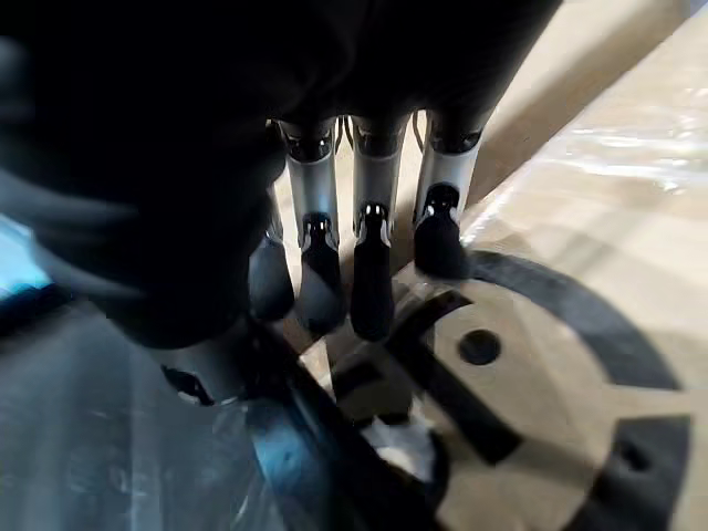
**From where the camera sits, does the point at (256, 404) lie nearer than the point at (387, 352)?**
yes

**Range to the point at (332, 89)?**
about 60 millimeters

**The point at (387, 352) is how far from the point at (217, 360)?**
about 52 millimeters

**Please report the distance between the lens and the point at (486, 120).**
about 82 millimeters

